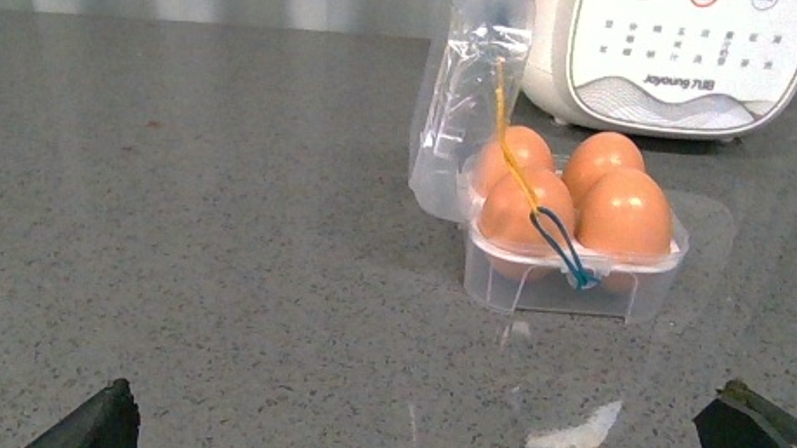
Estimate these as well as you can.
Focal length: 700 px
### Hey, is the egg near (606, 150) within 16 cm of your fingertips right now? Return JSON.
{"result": false}

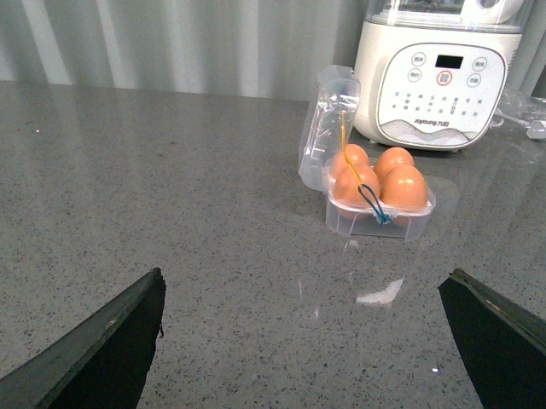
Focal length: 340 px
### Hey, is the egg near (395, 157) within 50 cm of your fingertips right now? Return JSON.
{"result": true}

